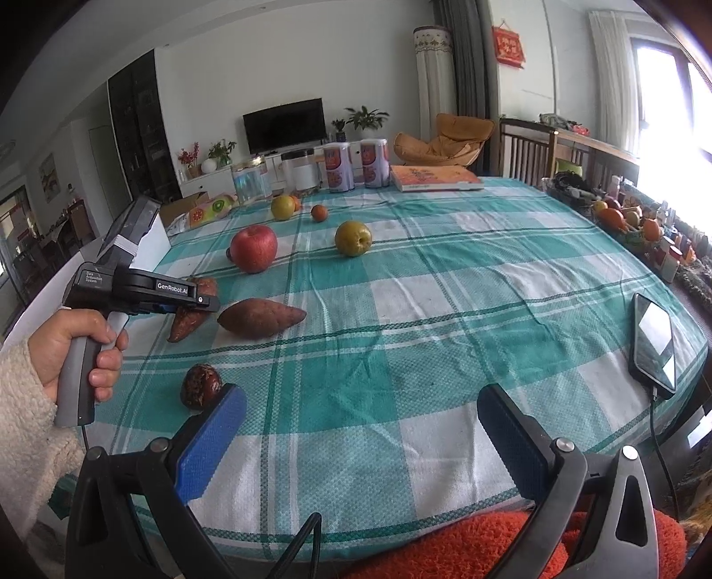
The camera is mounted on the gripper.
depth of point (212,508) 13.1 cm
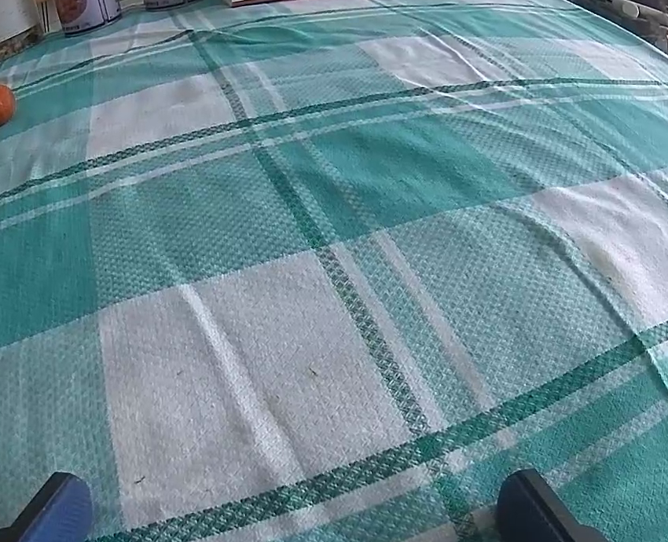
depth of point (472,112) 24.0 cm
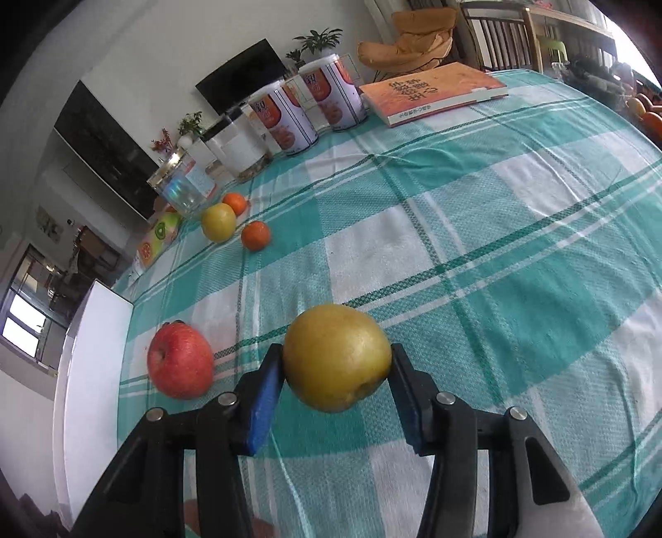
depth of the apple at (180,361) 16.6 cm
